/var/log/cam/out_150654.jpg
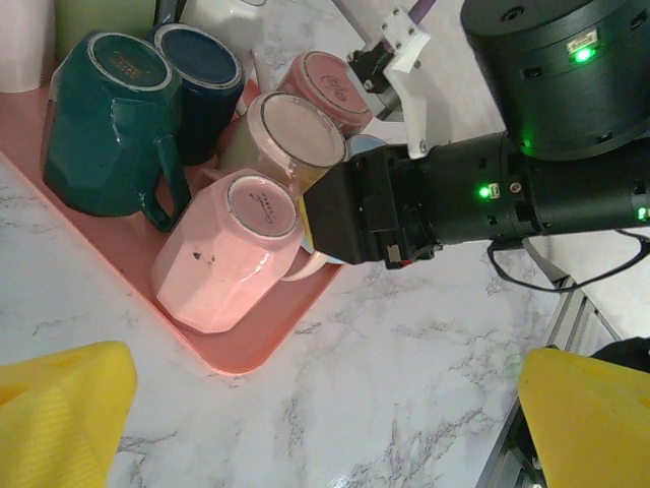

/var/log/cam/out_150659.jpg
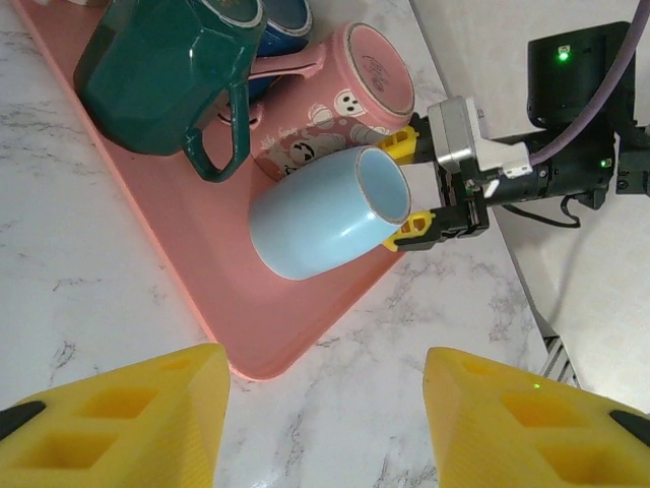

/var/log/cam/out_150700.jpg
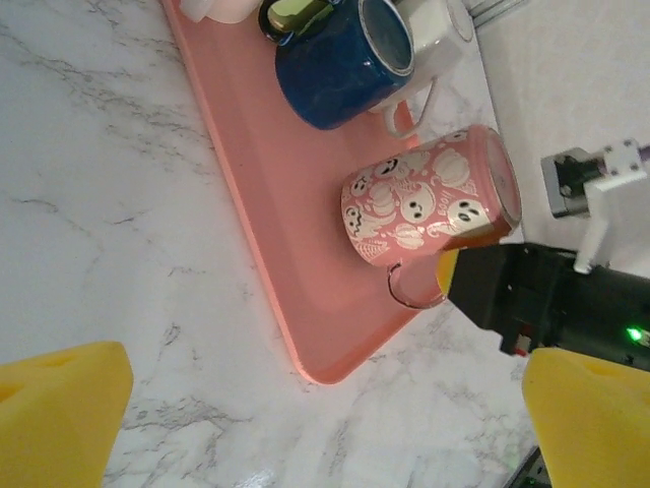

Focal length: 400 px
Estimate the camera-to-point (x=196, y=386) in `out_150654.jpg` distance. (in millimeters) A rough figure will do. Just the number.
278
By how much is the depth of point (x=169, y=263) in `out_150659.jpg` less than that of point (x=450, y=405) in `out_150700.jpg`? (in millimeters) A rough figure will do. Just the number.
177
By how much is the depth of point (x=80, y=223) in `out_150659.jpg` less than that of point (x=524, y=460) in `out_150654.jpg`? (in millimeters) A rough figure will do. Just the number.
183
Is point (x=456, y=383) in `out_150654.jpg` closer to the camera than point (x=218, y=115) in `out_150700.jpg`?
no
